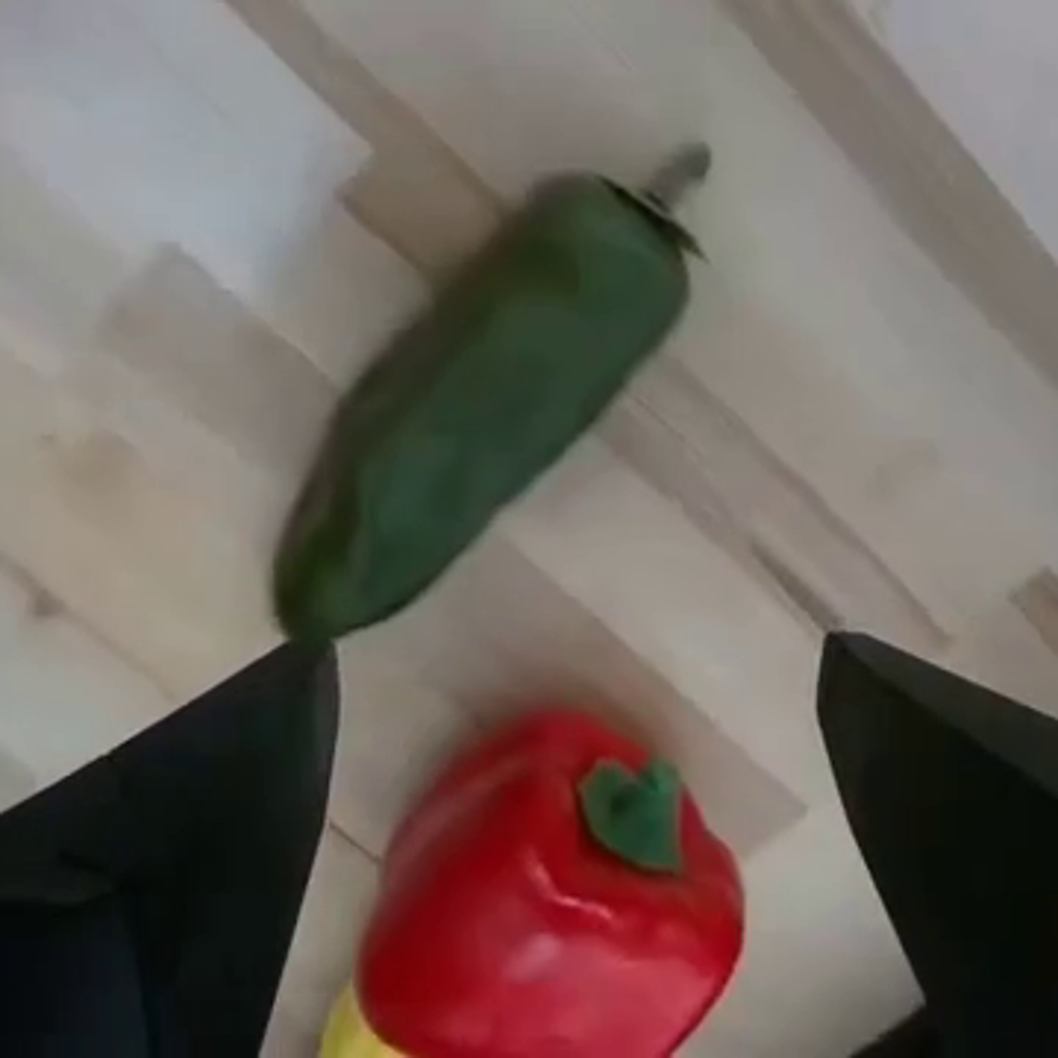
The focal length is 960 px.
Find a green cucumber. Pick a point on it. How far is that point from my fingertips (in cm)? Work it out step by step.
Where the fingertips would meet: pixel (608, 686), depth ≈ 10.9 cm
Green cucumber: pixel (474, 395), depth ≈ 19.1 cm
Forward = object depth - fingertip depth = 19.1 - 10.9 = 8.2 cm
Right of the fingertips ≈ -1.9 cm
Down from the fingertips ≈ -4.4 cm
Straight-line distance = √(forward² + right² + down²) = √(8.2² + (-1.9)² + (-4.4)²) = 9.5 cm
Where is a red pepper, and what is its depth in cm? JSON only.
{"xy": [548, 900], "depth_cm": 18.8}
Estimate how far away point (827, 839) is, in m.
0.263
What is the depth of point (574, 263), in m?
0.182
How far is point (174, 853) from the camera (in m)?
0.065
